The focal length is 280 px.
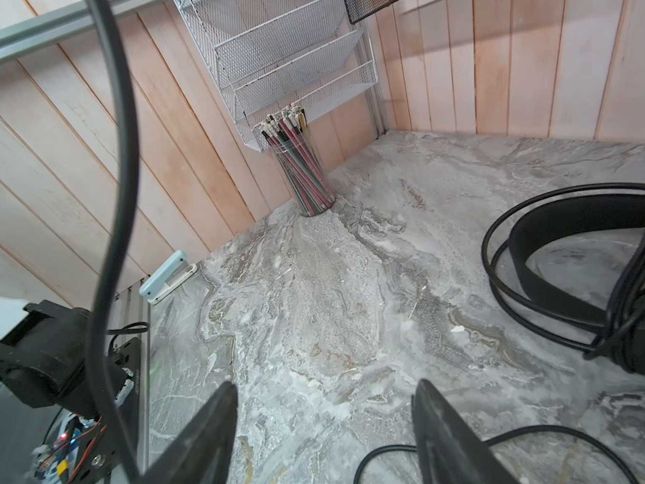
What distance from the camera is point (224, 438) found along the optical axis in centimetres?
7.6

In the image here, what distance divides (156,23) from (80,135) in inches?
9.77

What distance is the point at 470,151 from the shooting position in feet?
1.694

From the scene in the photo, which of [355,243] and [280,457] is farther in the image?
[355,243]

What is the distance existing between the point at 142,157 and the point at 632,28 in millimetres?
819

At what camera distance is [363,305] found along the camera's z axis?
0.345 m

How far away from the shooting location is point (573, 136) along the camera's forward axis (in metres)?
0.461

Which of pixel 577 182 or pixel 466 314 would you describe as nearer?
pixel 466 314

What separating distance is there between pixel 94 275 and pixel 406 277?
2.161 ft

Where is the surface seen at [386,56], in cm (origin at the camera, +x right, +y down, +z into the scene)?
(16.3, -44.3, 69.4)

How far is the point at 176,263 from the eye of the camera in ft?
1.807

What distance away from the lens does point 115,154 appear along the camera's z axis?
555 millimetres

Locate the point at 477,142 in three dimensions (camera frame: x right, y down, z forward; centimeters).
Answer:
(30.2, -18.2, 53.1)

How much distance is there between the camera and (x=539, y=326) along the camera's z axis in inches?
9.89

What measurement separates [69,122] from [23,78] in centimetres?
7.9

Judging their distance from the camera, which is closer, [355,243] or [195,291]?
[355,243]

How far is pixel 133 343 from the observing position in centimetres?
45.6

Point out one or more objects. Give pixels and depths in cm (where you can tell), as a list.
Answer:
- loose cable [545, 428]
- tabletop [311, 295]: 39.4 cm
